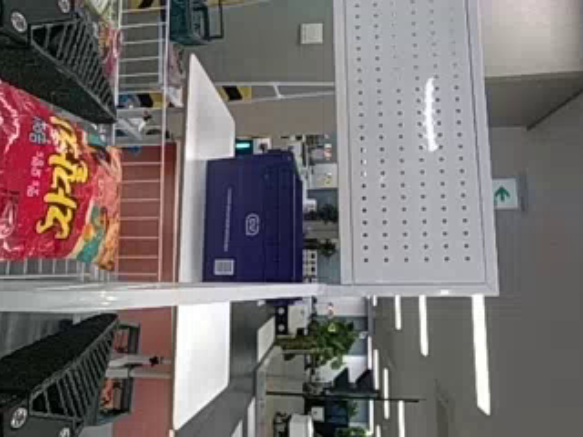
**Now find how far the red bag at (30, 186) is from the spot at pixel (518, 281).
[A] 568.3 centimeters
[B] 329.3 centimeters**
B

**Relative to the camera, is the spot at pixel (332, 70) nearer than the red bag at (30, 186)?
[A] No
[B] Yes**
A

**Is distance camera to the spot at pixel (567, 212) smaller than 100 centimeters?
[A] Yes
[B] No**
B

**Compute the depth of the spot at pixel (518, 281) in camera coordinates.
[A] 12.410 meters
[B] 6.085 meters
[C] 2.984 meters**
C

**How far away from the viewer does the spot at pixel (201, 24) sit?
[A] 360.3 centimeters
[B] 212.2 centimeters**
B

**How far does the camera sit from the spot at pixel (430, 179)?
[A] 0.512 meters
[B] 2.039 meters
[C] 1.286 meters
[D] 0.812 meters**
A

